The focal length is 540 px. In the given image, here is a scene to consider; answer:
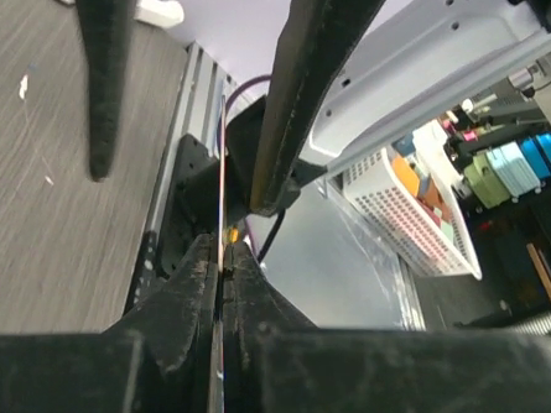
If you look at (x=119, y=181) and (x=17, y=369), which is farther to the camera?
(x=119, y=181)

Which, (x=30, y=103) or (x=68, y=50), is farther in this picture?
(x=68, y=50)

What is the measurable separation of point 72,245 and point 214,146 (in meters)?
0.29

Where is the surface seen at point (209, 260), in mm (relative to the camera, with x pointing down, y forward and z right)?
(12, 119, -15)

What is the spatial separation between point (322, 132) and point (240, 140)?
78 mm

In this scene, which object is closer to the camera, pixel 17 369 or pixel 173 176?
pixel 17 369

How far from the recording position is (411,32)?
392mm

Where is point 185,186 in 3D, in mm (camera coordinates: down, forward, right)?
(-21, 531, -91)

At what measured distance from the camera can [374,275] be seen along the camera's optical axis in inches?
35.05

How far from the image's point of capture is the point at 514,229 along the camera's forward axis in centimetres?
442.5

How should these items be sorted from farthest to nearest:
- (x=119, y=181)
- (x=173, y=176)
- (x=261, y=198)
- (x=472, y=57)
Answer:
(x=173, y=176)
(x=119, y=181)
(x=472, y=57)
(x=261, y=198)

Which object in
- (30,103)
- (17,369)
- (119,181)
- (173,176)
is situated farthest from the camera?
(173,176)

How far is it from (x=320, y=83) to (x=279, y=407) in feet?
0.38

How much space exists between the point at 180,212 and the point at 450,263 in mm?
685

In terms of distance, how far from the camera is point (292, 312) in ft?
0.30

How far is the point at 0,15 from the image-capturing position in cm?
44.6

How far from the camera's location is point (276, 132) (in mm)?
146

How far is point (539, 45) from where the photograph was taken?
43.6 centimetres

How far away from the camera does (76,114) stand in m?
0.47

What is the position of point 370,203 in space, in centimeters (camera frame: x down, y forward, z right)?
(-0.6, 92.0, 15.8)

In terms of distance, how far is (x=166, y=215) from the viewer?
1.645ft

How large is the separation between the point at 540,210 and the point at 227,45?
13.894 feet

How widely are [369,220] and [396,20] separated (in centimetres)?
57.6
